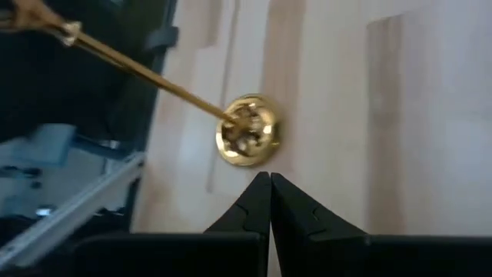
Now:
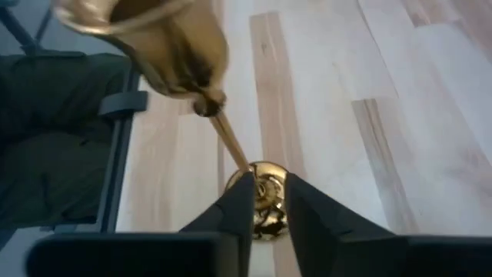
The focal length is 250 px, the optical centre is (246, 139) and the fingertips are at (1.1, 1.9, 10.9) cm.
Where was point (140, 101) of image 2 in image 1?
[172, 37]
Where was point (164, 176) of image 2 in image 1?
[181, 105]
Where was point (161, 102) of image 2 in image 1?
[187, 37]
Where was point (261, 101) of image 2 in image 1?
[269, 30]
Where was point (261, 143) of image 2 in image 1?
[260, 75]
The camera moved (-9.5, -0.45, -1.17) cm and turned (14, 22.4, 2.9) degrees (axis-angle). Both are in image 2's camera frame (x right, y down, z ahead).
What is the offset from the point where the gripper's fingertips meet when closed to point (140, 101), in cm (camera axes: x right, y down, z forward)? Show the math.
Same point in image 1: (172, 37)
Lens distortion: small
Without the rotation = (172, 37) rotated by (-14, -22.4, -2.9) degrees = (51, 96)
Parallax in x = 51 − 140 = -89 px
Pixels from centre = 51 − 246 = -195 px
Depth = (focal length × move right − pixels from centre × move ahead) / parallax = (250 × (-9.5) − (-195) × (-1.17)) / (-89) = (-2375 − 228.15) / (-89) = -2603.15 / (-89) = 29.2 cm
Right of the camera ≈ -12.5 cm
Down from the camera ≈ -4.6 cm
From the fingertips = (right, down, depth) − fingertips = (-12.5, -4.6, 29.2) − (1.1, 1.9, 10.9) = (-13.6, -6.5, 18.3) cm
Would closing now pinch that exact spot? no
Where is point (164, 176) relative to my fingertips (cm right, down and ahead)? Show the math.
Same point in image 1: (181, 105)
Lens distortion: small
Without the rotation = (181, 105) rotated by (-14, -22.4, -2.9) degrees = (57, 173)
Parallax in x = 57 − 164 = -107 px
Pixels from centre = 57 − 246 = -189 px
Depth = (focal length × move right − pixels from centre × move ahead) / parallax = (250 × (-9.5) − (-189) × (-1.17)) / (-107) = (-2375 − 221.13) / (-107) = -2596.13 / (-107) = 24.3 cm
Right of the camera = (x − centre x) × depth / focal length = (164 − 246) × 24.3 / 250 = -8.0 cm
Down from the camera = (y − centre y) × depth / focal length = (176 − 139) × 24.3 / 250 = 3.6 cm
From the fingertips = (right, down, depth) − fingertips = (-8.0, 3.6, 24.3) − (1.1, 1.9, 10.9) = (-9.1, 1.7, 13.4) cm
Would closing now pinch that exact spot? no
